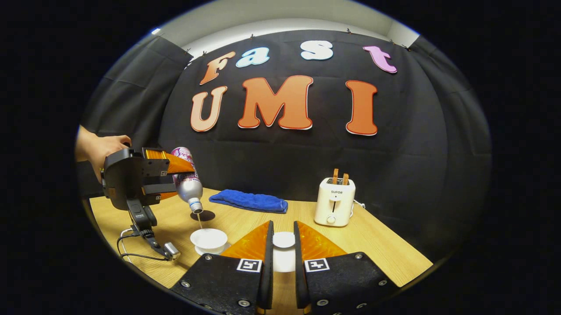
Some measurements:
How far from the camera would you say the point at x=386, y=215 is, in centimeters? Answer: Around 49.2 cm
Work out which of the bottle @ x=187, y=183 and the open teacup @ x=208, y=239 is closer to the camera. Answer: The open teacup
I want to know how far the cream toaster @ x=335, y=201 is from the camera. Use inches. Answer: Around 15.0 in
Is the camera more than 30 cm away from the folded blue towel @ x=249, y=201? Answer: Yes
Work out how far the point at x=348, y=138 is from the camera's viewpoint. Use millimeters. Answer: Around 545 mm
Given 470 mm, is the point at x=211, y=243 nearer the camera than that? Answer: Yes
